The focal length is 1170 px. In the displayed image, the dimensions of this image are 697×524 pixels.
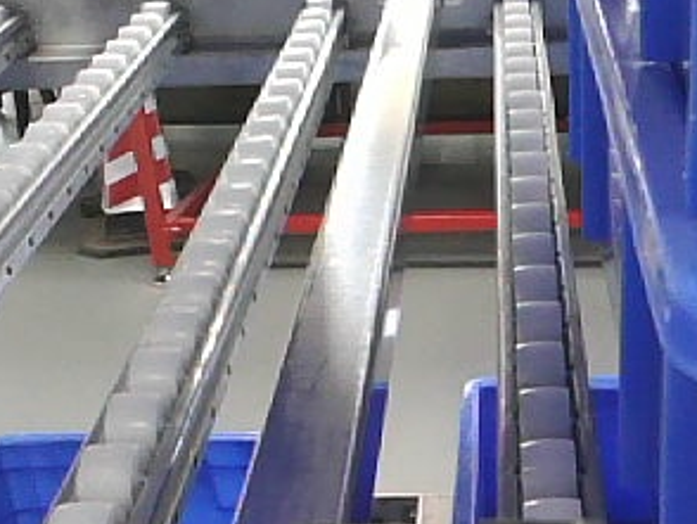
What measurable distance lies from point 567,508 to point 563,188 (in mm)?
323

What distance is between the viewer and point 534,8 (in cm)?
106.0

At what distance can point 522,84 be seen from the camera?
88.3 cm

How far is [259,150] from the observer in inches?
31.15

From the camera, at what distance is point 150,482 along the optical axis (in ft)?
1.585

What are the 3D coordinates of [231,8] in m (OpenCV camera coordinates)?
(-0.106, -0.232, 1.092)

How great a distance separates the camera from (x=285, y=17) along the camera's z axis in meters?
1.081

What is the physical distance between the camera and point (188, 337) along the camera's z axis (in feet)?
1.894

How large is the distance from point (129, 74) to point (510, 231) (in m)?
0.432

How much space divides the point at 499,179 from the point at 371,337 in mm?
271

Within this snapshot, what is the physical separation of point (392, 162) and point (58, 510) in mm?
314

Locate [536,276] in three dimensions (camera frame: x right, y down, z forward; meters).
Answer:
(0.098, 0.007, 0.602)

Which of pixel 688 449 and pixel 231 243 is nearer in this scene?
pixel 688 449

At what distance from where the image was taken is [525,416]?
0.491 metres

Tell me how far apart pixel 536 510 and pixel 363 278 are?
156 mm

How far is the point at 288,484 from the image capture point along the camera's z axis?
398 mm

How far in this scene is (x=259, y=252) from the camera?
0.683 metres

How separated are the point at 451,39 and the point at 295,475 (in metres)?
0.741

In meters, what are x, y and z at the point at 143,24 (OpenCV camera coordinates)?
(-0.180, -0.210, 1.064)
